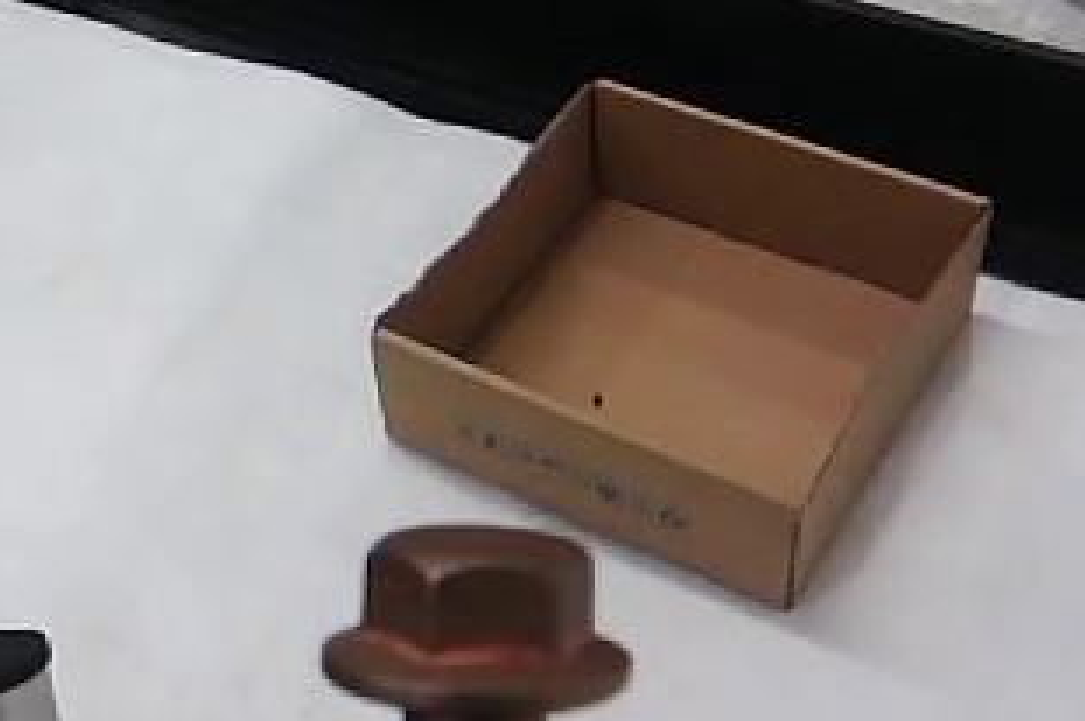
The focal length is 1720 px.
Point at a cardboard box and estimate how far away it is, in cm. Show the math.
Location: (680, 337)
Edge pixels: (470, 231), (905, 413)
Span in the image = √((905 - 470)² + (413 - 231)²) = 472 px
True span ≈ 15.5 cm
Depth = focal length · true span / span in the image = 1720 · 15.5 / 472 = 56.5 cm
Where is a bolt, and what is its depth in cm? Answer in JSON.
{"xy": [481, 642], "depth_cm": 10.7}
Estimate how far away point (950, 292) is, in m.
0.55
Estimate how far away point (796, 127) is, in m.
0.68
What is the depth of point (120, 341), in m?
0.62
